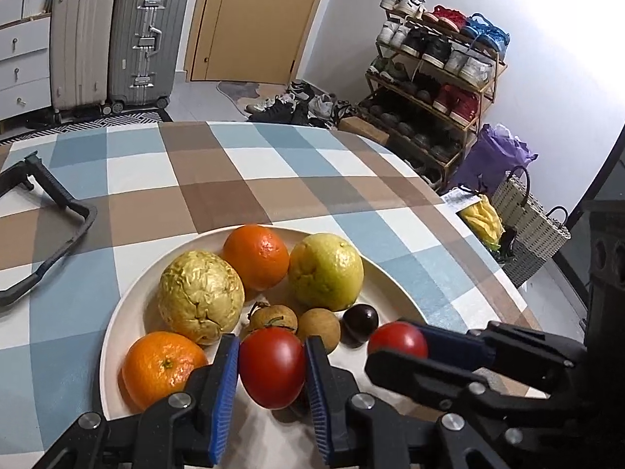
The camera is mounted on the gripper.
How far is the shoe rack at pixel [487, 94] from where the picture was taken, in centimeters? 102.3cm
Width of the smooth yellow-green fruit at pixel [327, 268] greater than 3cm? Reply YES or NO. YES
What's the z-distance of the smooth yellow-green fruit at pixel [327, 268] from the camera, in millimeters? 171mm
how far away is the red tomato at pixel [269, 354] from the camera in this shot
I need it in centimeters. 11.4cm
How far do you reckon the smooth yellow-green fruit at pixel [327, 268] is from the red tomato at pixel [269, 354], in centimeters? 7.3cm
